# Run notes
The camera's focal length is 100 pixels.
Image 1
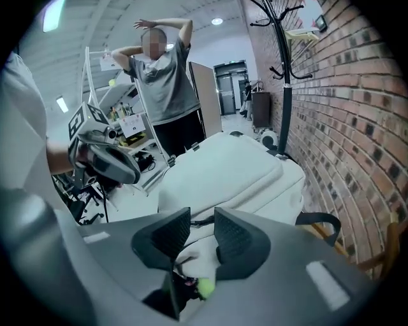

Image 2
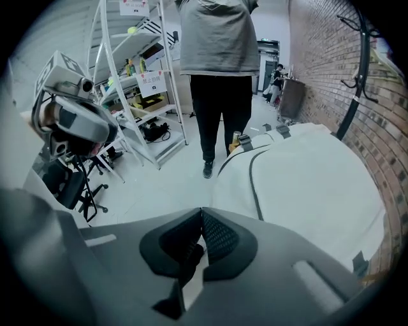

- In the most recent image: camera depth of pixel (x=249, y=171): 20 cm
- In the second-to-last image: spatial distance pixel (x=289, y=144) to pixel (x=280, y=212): 136 cm
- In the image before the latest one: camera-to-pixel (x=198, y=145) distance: 38 cm
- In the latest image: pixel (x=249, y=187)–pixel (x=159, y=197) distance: 96 cm
